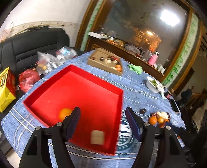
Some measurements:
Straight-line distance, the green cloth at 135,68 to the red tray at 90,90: 50 centimeters.
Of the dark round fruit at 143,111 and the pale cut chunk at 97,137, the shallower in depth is the pale cut chunk.
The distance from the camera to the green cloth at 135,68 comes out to 62 centimeters.
